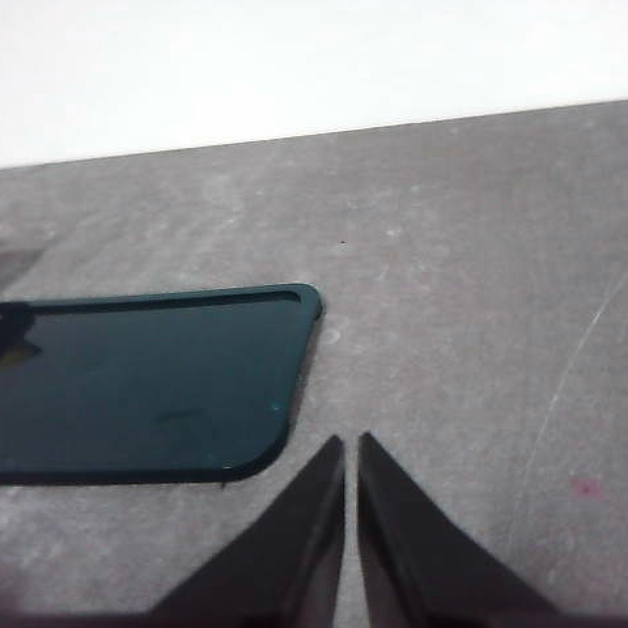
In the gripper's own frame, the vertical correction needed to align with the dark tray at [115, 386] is 4 inches down.
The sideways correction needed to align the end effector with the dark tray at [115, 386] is 5 inches left.
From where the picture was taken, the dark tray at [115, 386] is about 14 inches away.
